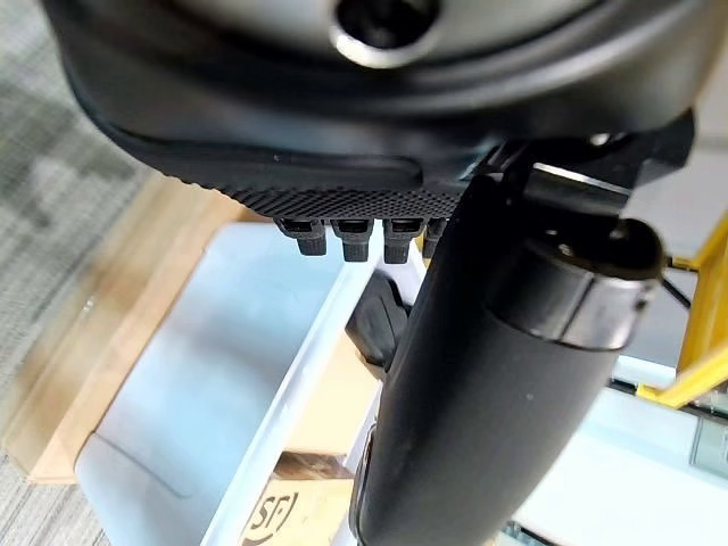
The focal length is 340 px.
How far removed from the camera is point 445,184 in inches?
2.57

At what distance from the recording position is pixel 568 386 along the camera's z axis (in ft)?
0.21

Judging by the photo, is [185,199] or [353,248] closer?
[353,248]

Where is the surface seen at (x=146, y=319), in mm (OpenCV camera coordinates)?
(-354, 49, 516)

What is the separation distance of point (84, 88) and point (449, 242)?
62 mm

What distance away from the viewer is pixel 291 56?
44mm

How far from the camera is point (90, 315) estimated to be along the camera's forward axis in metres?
0.52

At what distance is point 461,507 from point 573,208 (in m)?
0.07

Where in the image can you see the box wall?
(229,398)

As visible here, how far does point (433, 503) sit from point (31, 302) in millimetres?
683

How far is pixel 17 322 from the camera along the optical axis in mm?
496

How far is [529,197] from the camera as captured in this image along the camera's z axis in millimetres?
58

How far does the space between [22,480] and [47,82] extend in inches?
24.18

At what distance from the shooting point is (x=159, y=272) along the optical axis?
1.693ft

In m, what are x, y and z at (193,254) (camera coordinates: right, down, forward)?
(-0.301, -0.051, 0.551)

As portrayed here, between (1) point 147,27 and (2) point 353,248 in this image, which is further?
(2) point 353,248

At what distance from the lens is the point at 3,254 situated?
464mm

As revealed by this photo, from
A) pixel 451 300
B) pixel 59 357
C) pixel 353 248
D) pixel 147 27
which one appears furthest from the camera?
pixel 59 357
